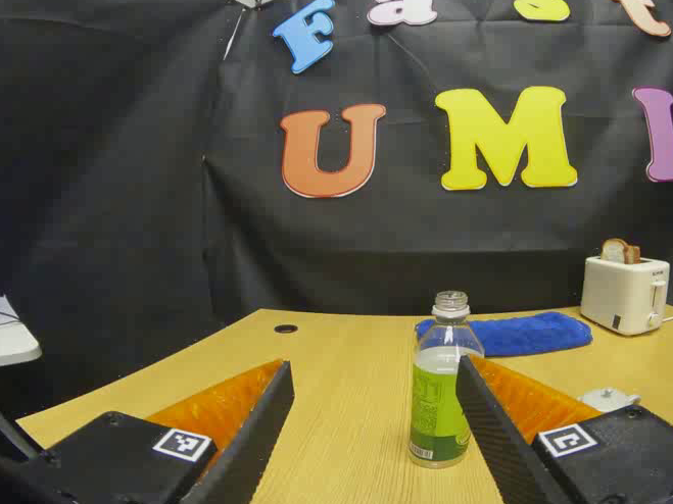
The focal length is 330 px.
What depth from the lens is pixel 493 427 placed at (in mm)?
88

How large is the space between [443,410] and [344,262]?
1.829 ft

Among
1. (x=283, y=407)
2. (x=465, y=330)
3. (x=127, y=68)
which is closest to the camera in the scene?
(x=283, y=407)

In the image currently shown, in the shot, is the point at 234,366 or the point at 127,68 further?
the point at 127,68

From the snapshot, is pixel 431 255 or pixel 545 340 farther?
pixel 431 255

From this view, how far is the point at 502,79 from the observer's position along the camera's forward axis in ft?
1.927

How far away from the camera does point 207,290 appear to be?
0.830 meters

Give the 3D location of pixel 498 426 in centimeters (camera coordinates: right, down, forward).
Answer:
(5.1, 6.7, 8.3)

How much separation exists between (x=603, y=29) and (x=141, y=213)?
1345 mm

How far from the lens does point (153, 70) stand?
2.125 feet

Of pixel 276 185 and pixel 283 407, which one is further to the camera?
pixel 276 185

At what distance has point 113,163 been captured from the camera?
0.613 m

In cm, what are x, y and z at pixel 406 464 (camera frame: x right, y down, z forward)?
(5.9, 23.2, 24.3)

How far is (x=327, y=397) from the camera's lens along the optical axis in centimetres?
38.8

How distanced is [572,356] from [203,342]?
0.652m

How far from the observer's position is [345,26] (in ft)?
2.408

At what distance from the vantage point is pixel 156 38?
2.061ft

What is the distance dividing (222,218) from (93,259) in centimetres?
37.1

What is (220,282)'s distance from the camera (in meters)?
0.844

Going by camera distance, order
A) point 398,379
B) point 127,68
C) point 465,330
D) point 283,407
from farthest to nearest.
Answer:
point 127,68 > point 398,379 > point 465,330 > point 283,407

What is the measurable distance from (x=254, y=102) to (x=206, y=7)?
0.502m

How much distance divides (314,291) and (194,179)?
46.1 centimetres

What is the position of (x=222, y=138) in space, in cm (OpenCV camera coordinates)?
(-32.5, -34.9, 81.6)
